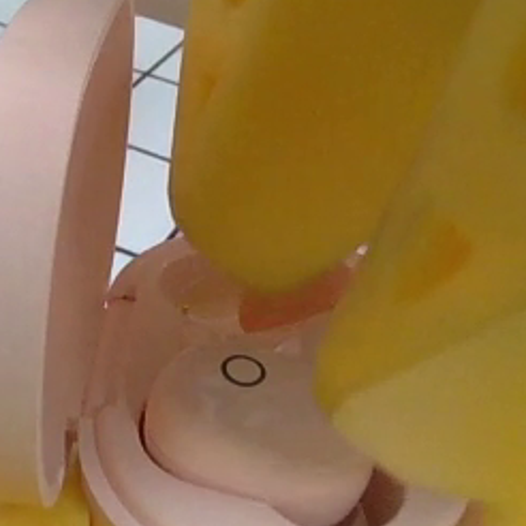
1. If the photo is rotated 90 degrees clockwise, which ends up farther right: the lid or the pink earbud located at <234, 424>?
the lid
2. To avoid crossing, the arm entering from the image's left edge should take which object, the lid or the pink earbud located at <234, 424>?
the lid
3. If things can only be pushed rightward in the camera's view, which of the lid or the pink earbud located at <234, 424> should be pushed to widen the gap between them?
the pink earbud
